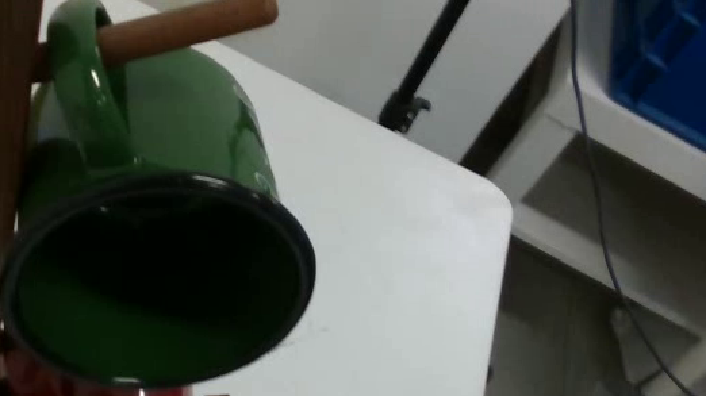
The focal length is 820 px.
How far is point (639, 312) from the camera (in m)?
1.40
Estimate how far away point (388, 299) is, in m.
0.59
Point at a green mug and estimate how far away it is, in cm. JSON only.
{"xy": [160, 268], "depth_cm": 30.1}
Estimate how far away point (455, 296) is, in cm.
61.1
